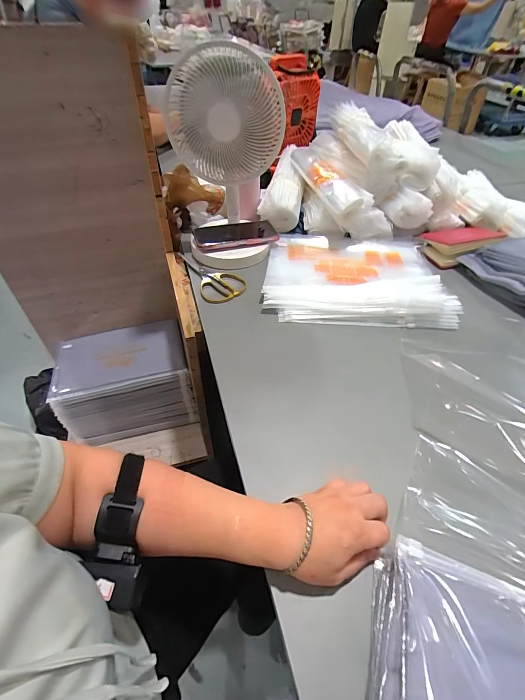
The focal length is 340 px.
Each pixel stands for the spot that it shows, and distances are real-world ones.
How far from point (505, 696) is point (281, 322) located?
46.5 cm

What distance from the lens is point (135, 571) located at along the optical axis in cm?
28.0

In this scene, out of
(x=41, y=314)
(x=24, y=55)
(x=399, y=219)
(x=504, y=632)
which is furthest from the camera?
(x=41, y=314)

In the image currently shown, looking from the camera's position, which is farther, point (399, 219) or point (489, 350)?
point (399, 219)

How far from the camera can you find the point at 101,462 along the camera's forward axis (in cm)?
31.4

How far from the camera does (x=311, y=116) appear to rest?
0.874 m

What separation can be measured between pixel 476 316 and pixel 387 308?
172 millimetres

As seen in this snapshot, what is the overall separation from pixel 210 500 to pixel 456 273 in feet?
2.108

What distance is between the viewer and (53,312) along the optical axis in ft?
2.555

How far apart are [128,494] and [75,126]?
23.98 inches

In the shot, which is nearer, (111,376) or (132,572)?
(132,572)

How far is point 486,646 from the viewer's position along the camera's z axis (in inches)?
10.16

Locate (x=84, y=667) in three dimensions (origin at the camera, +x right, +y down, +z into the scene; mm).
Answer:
(-102, 182, 191)

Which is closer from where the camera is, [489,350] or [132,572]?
[132,572]

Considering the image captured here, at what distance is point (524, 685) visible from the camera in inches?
9.57

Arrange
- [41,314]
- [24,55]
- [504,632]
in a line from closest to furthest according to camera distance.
1. [504,632]
2. [24,55]
3. [41,314]

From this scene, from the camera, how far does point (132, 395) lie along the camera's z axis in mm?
759

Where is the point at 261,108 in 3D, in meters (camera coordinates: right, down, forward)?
(-0.002, -0.420, 0.591)

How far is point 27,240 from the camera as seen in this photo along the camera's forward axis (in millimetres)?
670

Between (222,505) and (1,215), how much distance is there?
26.76 inches

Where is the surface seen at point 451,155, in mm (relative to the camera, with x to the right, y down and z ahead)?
(615, -633, 1119)

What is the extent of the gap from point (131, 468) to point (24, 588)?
0.136 meters

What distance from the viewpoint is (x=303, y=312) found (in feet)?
1.881
